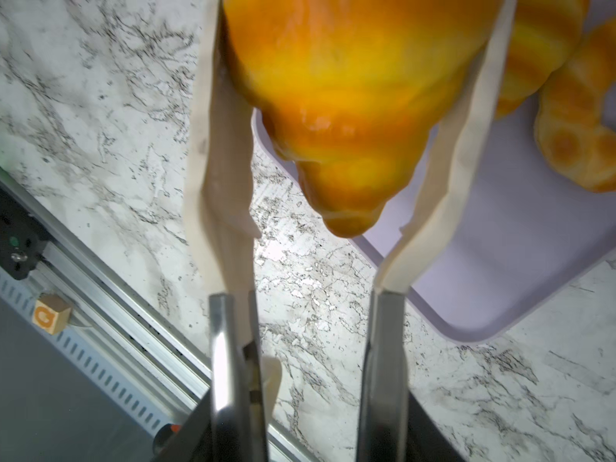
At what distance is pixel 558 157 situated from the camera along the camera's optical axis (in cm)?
17.2

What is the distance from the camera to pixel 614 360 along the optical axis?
21.2 cm

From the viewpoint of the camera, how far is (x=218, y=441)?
0.065m

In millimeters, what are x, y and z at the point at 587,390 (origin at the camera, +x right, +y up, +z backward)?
(237, -126, -221)

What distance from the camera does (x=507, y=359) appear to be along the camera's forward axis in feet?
0.747

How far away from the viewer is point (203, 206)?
0.219 ft

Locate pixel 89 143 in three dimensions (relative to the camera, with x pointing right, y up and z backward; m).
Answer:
(-0.220, 0.083, -0.261)

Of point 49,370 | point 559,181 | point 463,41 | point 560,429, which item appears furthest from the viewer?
point 49,370

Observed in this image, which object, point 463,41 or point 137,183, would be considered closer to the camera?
point 463,41

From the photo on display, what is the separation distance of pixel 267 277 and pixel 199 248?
0.628 feet

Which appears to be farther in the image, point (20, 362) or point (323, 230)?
point (20, 362)

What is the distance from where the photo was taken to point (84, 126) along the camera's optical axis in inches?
10.17

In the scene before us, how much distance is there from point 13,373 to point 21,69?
0.349 m

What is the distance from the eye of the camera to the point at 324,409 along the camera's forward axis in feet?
0.894

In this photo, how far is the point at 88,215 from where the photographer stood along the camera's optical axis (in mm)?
279

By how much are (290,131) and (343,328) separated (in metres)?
0.211

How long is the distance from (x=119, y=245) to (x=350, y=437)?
1.010 feet
